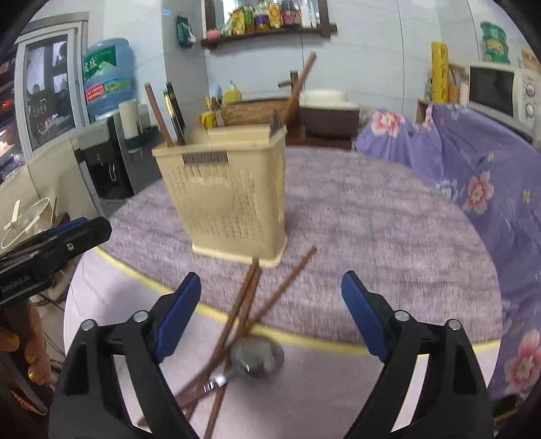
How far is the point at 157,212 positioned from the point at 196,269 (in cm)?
20.1

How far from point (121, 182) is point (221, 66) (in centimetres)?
87.1

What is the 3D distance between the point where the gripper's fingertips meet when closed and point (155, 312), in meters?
0.076

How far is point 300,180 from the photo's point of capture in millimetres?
437

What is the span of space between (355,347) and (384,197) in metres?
0.294

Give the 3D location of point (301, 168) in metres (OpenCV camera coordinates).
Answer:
(0.074, -0.122, 0.494)

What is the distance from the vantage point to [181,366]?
15.3 cm

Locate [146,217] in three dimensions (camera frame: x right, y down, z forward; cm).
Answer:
(-25.7, -0.2, 37.7)

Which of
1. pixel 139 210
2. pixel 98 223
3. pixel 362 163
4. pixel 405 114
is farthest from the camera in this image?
pixel 405 114

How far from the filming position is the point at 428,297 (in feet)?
0.591

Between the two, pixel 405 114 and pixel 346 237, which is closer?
pixel 346 237

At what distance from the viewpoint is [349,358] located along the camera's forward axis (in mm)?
151

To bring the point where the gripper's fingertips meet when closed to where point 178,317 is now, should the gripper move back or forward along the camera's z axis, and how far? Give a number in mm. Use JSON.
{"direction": "back", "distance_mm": 51}

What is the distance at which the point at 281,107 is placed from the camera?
29.37 inches

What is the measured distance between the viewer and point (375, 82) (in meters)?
0.874

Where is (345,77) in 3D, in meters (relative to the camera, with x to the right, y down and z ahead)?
(0.408, -0.780, 0.906)

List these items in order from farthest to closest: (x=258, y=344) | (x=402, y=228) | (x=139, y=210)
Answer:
(x=139, y=210) → (x=402, y=228) → (x=258, y=344)

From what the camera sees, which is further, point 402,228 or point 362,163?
point 362,163

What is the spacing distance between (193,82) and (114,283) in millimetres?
1112

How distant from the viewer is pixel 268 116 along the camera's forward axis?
29.82 inches

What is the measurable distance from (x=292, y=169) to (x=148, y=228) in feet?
1.138

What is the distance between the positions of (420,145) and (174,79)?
1126mm

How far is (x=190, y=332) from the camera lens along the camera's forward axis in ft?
0.610

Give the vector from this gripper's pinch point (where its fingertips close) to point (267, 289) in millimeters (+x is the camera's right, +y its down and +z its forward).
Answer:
(-5, 45, 101)

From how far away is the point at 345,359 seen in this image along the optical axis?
15.1cm

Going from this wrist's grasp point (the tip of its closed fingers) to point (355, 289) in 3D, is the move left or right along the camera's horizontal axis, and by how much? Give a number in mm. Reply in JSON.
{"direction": "right", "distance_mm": 41}

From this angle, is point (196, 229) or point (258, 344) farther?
point (196, 229)
